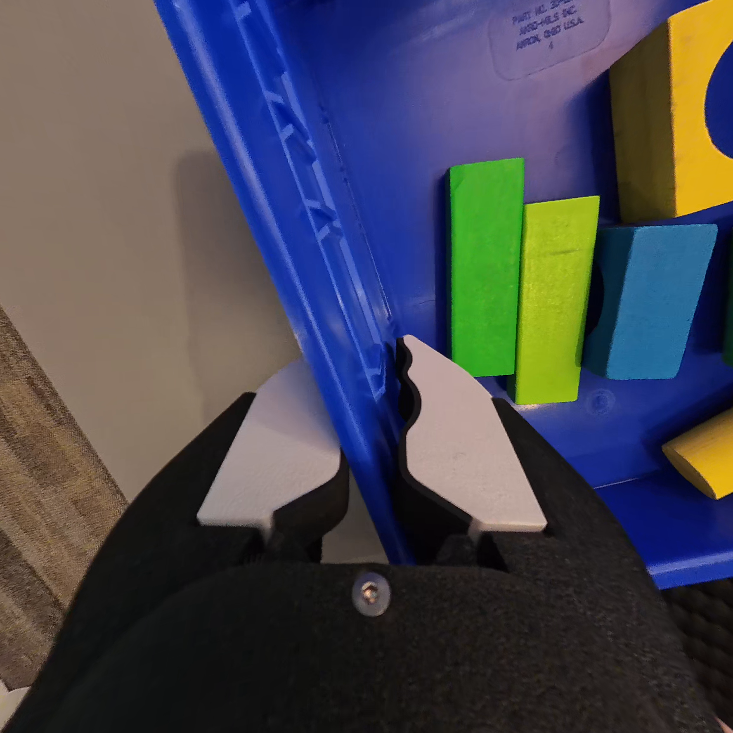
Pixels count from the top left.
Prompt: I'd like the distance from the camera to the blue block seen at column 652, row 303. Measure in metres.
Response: Around 0.13 m.

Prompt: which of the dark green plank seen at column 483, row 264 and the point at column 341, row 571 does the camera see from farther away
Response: The dark green plank seen at column 483, row 264 is the more distant one.

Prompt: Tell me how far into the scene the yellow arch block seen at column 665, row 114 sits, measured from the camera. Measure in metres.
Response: 0.11 m from the camera.

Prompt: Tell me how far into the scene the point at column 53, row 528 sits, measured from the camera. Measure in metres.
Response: I'd say 1.23 m.

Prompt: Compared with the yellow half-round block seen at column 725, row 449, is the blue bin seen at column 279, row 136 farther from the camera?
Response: no

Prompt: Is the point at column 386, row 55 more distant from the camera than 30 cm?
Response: no

